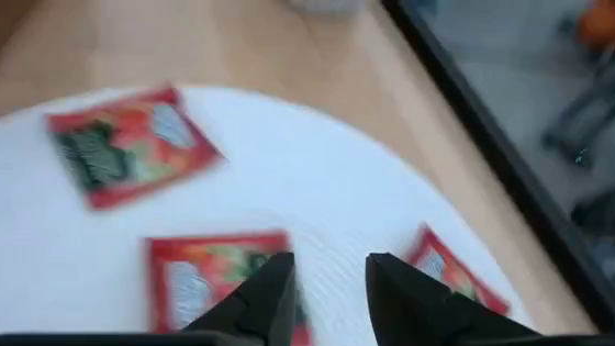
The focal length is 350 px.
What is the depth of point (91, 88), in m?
0.218
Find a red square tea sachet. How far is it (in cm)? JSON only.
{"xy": [132, 142], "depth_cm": 20.2}
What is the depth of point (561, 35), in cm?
300.6
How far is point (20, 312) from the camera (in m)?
0.146
